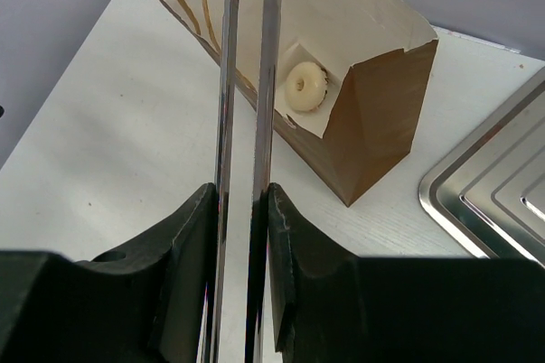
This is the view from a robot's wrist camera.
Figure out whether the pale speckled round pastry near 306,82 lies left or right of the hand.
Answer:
Pretty sure it's right.
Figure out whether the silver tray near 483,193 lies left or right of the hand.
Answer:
Pretty sure it's right.
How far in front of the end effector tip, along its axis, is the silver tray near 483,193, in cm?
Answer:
That'd be 14.7 centimetres.
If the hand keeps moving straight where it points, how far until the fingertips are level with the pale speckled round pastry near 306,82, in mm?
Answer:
Around 319 millimetres to go.
